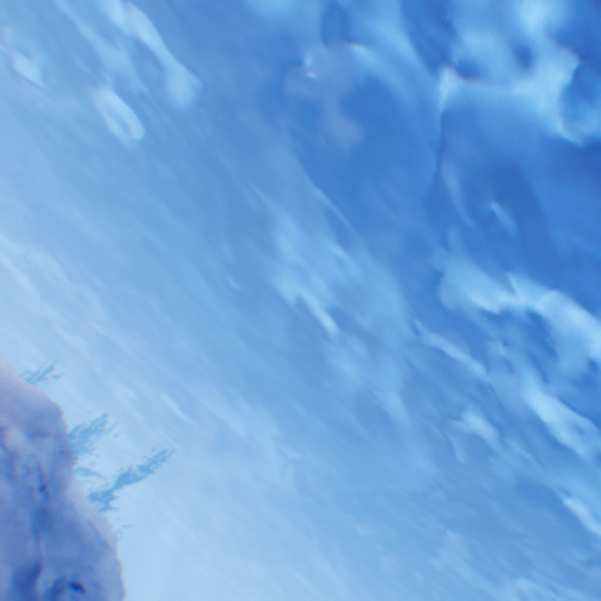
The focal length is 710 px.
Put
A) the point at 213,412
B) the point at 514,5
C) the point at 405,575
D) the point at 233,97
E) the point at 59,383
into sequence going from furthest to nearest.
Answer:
the point at 59,383 → the point at 213,412 → the point at 405,575 → the point at 233,97 → the point at 514,5

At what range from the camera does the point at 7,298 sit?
38.8m

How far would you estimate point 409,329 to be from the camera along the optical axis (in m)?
15.4

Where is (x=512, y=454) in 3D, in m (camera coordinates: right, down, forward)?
(4.86, 3.54, 15.50)

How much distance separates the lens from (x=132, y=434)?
40.7m

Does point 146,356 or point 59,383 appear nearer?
point 146,356

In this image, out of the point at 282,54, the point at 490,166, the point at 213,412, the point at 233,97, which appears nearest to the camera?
the point at 490,166

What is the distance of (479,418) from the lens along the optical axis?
51.2ft

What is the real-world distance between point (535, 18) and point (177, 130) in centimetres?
980

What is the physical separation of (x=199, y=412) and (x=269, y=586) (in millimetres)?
19543

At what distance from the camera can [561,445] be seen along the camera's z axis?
45.8 ft

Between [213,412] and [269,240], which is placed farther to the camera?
[213,412]

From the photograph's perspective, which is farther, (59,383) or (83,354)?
(59,383)

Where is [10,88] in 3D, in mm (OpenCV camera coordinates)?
(-7292, -5377, 22268)

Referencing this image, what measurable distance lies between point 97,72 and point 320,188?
6.54m

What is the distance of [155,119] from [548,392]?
34.8 feet

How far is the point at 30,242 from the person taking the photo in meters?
30.3

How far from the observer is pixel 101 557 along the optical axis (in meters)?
7.38

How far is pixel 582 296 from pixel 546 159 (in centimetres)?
240

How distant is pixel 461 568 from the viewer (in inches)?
854

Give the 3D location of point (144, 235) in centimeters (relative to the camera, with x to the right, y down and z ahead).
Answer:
(-414, -165, 2233)

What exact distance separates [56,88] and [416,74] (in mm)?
11828

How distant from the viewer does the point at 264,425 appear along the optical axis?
25.7 m
